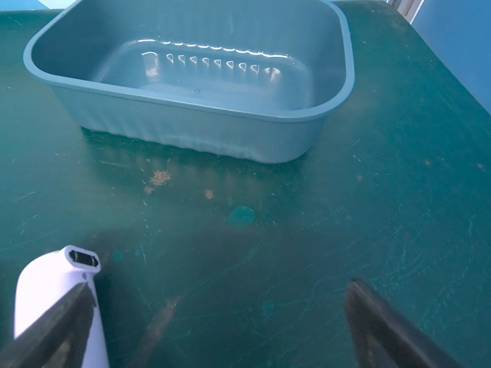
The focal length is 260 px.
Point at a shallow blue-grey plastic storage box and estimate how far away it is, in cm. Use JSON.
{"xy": [214, 68], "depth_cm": 29.4}
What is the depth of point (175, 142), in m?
0.222
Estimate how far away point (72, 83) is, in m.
0.183
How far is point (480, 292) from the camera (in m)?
0.160
